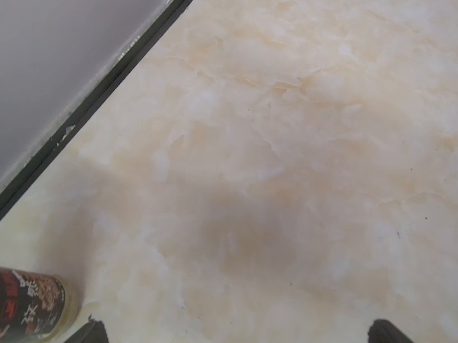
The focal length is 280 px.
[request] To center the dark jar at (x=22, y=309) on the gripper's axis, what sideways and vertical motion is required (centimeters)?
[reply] 10.2 left, 2.6 down
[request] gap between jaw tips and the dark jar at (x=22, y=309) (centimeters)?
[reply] 11.1
